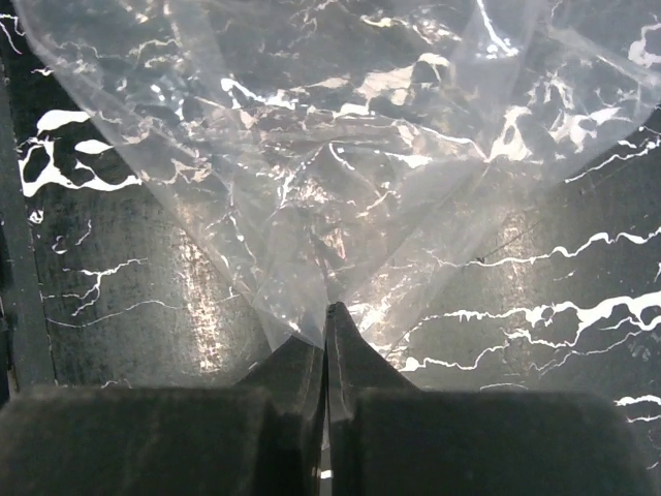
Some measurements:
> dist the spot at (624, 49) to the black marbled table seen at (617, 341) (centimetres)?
15 centimeters
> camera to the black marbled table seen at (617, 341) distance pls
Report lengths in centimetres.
24 centimeters
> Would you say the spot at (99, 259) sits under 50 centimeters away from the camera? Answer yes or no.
Yes
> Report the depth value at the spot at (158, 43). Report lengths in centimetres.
21 centimeters
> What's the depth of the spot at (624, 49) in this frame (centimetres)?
23 centimeters
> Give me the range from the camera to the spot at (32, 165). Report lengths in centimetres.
21 centimeters
